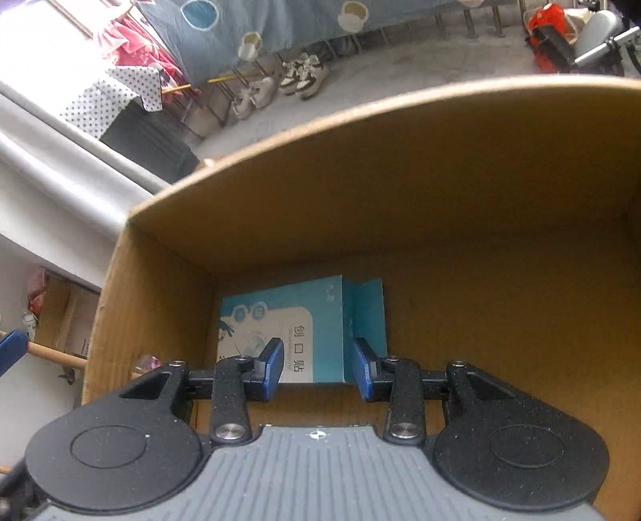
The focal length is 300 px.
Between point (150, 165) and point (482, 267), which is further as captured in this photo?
point (150, 165)

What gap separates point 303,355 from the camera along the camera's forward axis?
0.164 meters

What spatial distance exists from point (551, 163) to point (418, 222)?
8.9cm

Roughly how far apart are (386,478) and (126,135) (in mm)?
1377

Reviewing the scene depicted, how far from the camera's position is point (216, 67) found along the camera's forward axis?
1343 mm

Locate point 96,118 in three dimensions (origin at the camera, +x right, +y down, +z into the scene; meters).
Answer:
(-0.887, -0.620, 0.814)

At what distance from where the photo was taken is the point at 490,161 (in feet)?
0.390

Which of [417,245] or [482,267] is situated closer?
[482,267]

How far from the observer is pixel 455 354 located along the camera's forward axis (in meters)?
0.161

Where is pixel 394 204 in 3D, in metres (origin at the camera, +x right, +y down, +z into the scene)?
(0.041, -0.039, 0.161)

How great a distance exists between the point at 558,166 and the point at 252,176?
16.0cm

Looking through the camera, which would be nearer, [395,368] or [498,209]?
[395,368]

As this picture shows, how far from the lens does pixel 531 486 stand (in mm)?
35

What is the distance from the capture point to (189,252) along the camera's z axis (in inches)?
8.96

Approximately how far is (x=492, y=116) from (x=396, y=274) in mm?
123

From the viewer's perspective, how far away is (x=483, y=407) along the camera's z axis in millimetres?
63

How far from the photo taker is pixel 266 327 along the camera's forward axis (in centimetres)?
18.5
